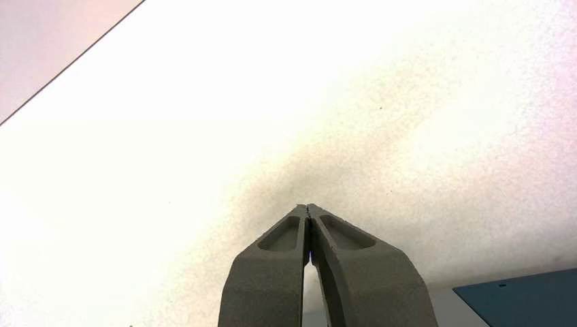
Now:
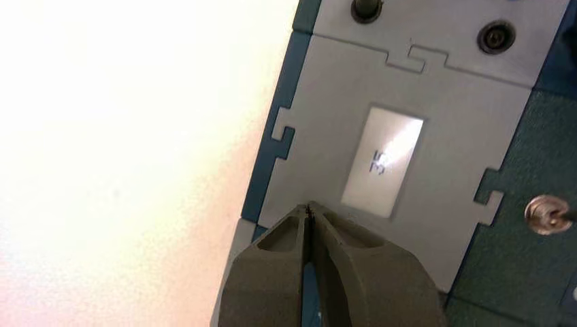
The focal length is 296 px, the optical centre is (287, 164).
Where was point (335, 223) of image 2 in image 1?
on the gripper
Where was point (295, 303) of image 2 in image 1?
on the gripper
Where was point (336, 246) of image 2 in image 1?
on the gripper
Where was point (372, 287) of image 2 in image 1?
on the gripper
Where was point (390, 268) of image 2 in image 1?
on the gripper
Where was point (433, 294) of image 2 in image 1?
on the gripper
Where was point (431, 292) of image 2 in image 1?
on the gripper
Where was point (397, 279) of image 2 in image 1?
on the gripper
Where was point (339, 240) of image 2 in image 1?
on the gripper
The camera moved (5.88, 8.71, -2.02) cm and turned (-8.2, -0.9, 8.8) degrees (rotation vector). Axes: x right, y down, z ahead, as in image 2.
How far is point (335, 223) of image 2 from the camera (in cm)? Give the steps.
In image 1: it moves with the camera, so can't triangulate
Depth by eye ≈ 11.1 cm
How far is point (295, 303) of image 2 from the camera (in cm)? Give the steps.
In image 1: it moves with the camera, so can't triangulate
Depth by eye ≈ 6.9 cm
